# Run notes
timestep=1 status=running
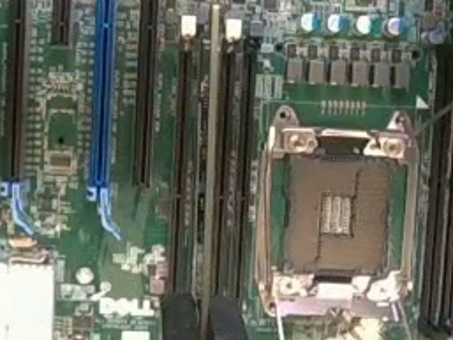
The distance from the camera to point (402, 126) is 34.6 centimeters.
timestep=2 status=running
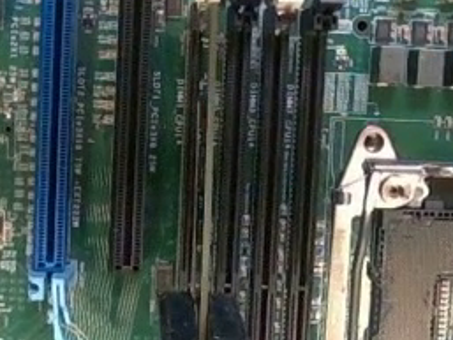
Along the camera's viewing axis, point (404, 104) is 19.9 centimeters out.
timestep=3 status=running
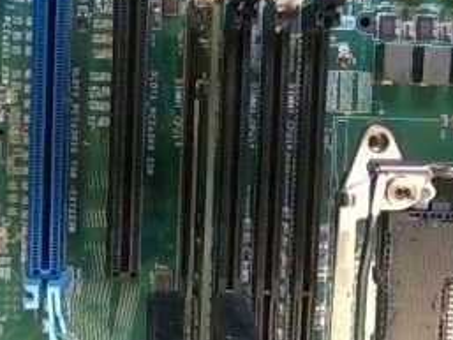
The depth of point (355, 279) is 19.6 centimeters.
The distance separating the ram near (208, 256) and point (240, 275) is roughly 1.1 centimeters.
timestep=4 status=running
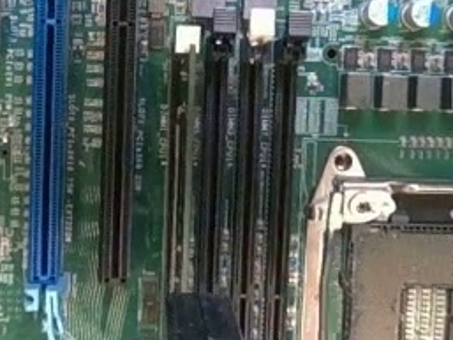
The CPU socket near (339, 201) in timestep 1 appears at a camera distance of 34.5 centimeters.
